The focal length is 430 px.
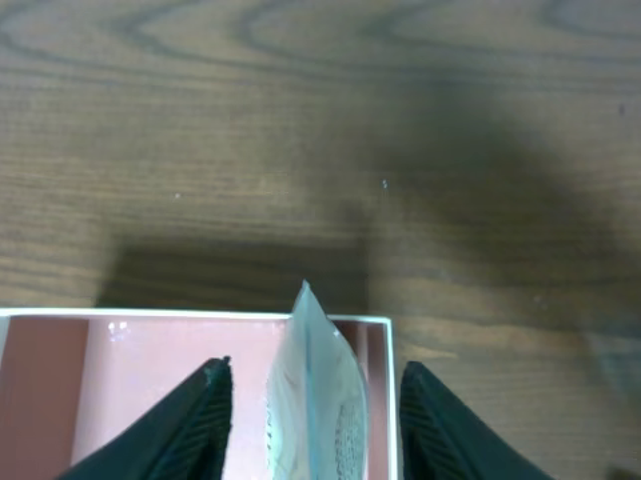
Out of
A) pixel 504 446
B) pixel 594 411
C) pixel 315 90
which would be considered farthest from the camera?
pixel 315 90

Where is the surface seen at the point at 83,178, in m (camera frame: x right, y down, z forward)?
(-0.172, -0.045, 0.310)

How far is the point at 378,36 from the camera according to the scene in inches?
13.13

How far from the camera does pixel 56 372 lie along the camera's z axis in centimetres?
24.7

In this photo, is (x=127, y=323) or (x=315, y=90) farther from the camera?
(x=315, y=90)

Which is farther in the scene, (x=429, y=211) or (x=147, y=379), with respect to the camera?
(x=429, y=211)

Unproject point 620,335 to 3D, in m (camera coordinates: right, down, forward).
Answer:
(0.195, 0.062, 0.284)

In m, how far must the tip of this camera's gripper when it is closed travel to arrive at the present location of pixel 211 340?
0.20

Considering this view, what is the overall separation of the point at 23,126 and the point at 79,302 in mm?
145

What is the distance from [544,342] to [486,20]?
0.24 m

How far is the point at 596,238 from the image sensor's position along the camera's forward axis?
299 mm

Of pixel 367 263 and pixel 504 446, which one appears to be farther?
pixel 367 263

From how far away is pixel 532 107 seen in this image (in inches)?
12.61

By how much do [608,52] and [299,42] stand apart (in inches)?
9.23

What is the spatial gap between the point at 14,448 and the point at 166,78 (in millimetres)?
258

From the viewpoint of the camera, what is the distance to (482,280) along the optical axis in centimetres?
29.2

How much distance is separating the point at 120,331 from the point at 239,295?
82mm

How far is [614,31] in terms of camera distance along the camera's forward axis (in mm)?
333

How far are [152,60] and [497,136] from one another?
26.6 cm

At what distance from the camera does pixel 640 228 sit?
0.30m

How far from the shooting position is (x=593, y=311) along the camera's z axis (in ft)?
0.94

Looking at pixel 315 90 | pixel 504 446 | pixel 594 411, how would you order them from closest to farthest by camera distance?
pixel 504 446
pixel 594 411
pixel 315 90

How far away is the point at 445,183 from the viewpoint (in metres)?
0.31

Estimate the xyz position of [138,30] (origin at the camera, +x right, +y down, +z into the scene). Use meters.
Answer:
(-0.144, -0.166, 0.336)

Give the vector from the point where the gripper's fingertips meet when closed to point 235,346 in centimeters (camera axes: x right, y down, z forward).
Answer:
(-5.3, 3.5, 18.7)

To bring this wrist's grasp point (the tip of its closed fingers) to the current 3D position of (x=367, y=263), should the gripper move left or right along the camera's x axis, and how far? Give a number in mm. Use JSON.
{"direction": "right", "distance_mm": 34}

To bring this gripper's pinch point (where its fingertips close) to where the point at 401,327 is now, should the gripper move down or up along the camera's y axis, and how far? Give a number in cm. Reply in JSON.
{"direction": "down", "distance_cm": 2.3}
